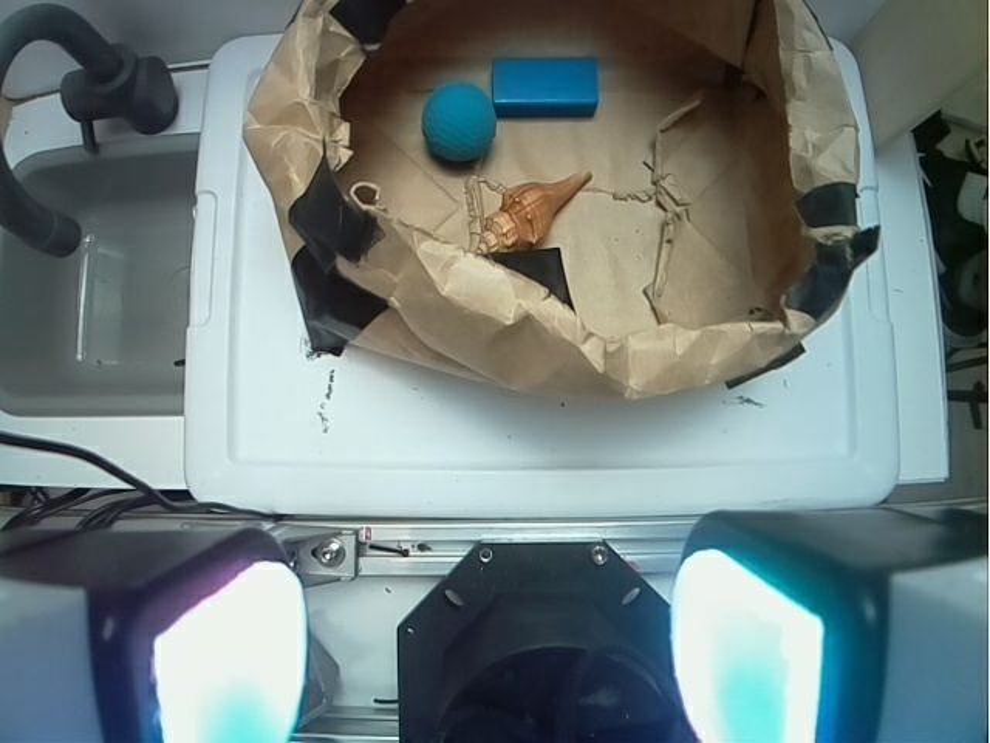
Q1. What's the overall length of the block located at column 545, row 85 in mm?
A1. 68

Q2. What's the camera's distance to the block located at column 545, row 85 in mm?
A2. 317

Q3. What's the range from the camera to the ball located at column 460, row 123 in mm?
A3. 299

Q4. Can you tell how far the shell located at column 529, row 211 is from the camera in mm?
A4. 302

